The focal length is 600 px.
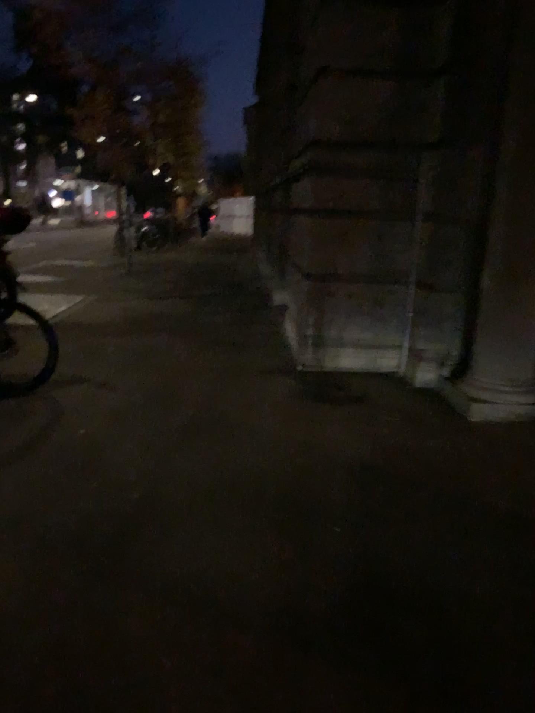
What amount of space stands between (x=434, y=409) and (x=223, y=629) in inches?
101

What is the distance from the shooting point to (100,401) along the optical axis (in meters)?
3.91

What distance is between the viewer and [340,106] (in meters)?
4.59

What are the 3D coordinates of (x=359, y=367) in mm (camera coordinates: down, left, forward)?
(157, -769, 4941)

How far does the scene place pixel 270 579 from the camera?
2.17 metres

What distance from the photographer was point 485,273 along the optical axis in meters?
3.96

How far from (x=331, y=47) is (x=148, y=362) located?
2.81 m

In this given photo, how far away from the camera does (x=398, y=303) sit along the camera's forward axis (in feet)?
15.9

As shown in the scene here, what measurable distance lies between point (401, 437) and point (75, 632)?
224 cm

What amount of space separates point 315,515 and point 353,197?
2904mm

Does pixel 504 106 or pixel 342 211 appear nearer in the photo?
pixel 504 106

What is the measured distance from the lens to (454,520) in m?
2.62

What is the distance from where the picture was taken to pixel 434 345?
461 centimetres

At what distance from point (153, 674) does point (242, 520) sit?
2.92ft

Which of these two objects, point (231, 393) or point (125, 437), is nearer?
point (125, 437)

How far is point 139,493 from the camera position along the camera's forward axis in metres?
2.74

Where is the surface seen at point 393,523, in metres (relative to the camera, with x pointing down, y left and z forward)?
(0.76, -0.55, 2.58)

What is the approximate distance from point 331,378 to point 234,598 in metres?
2.78

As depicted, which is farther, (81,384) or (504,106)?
(81,384)

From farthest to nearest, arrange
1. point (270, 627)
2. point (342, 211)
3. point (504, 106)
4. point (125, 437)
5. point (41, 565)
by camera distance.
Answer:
point (342, 211), point (504, 106), point (125, 437), point (41, 565), point (270, 627)

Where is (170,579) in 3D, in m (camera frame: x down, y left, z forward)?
(0.82, 0.34, 2.13)

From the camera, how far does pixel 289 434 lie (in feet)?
11.6

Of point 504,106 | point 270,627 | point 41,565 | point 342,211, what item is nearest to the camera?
point 270,627
